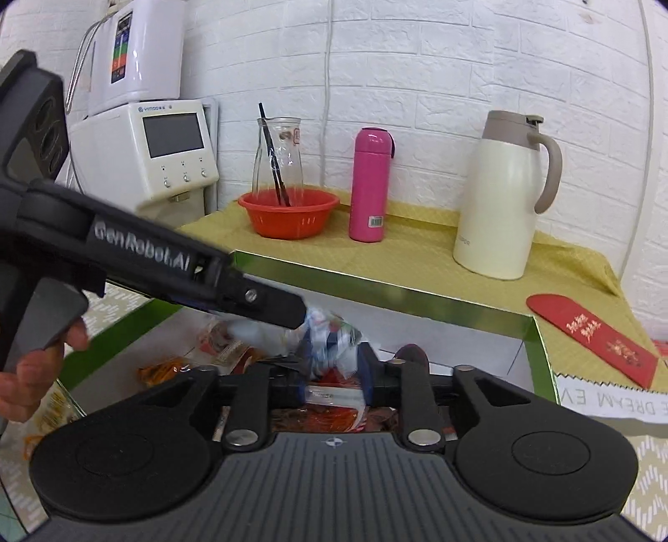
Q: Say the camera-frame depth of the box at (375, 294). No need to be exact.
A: 25 centimetres from the camera.
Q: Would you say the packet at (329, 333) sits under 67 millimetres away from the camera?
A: no
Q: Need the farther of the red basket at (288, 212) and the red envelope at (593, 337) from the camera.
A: The more distant is the red basket.
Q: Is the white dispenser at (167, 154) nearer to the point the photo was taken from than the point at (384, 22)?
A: no
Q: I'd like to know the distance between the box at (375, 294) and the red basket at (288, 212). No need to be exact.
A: It's about 27 centimetres.
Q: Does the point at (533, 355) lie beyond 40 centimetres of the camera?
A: no
